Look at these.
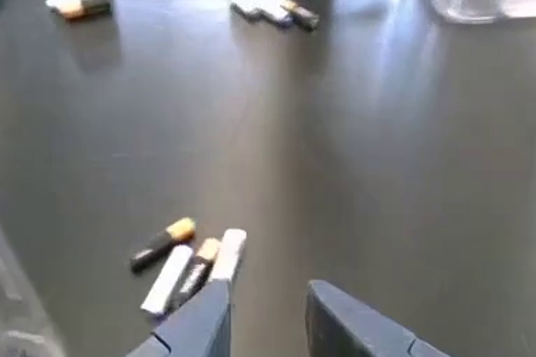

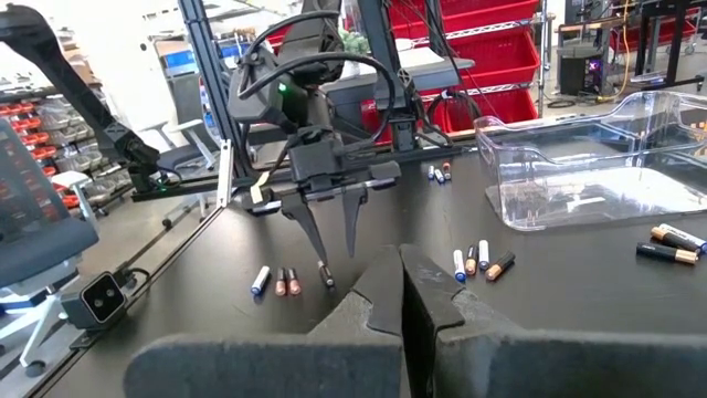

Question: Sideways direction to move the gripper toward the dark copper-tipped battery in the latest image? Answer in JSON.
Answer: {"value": "right"}

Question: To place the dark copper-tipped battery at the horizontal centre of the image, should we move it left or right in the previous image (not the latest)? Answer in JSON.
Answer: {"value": "right"}

